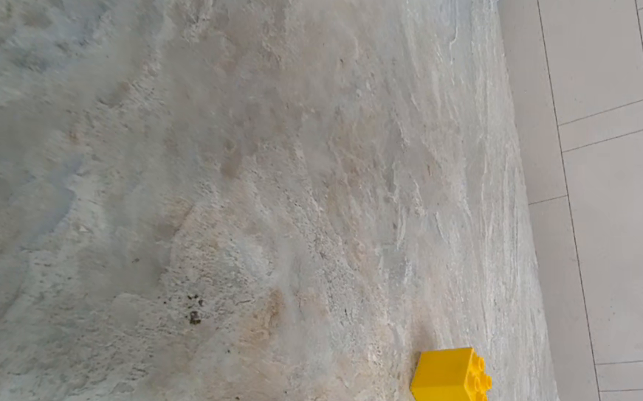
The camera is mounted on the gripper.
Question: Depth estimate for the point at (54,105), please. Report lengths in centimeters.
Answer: It's about 15.9 cm away.

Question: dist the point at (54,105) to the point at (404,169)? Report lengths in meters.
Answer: I get 0.230 m.

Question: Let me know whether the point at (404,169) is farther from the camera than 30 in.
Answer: No

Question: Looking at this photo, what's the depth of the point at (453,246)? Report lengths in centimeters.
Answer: Depth: 39.1 cm.

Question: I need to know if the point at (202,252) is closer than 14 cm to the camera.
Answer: No

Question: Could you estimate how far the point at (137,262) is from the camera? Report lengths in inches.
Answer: Somewhere near 6.5 in.

